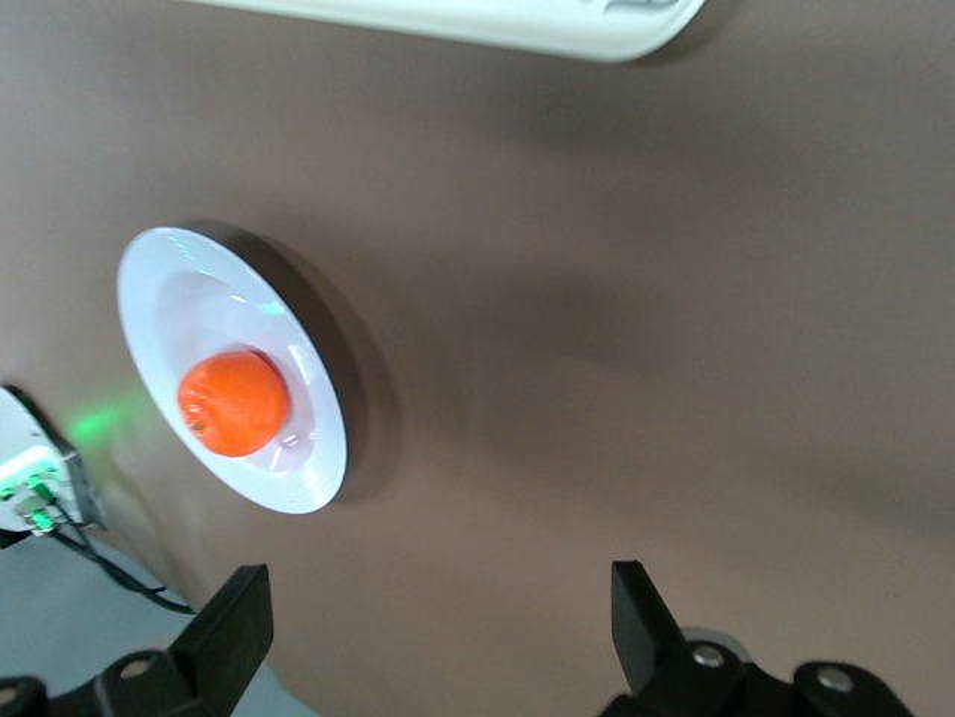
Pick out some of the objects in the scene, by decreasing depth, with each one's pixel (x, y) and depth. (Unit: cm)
white plate: [184, 298], 40.7 cm
orange fruit: [233, 402], 37.9 cm

